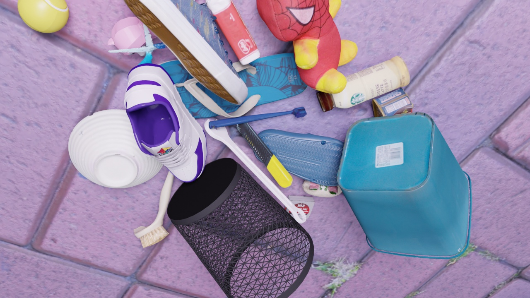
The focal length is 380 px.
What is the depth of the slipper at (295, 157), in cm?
76.4
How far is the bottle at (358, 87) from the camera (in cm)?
69.5
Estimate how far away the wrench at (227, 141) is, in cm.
73.0
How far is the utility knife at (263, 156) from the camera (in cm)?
73.5
